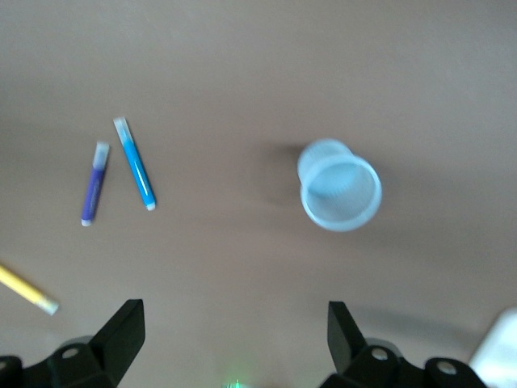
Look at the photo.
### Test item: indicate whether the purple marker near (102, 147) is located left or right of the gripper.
Left.

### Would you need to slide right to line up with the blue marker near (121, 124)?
No.

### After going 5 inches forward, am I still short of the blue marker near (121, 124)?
Yes.

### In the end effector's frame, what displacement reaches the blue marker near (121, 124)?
176 millimeters to the left / 125 millimeters up / 279 millimeters forward.

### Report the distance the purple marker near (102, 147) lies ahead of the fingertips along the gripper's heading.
287 millimeters.

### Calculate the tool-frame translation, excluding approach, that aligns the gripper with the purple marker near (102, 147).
207 millimeters to the left / 94 millimeters up.

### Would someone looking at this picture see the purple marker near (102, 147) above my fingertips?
Yes.

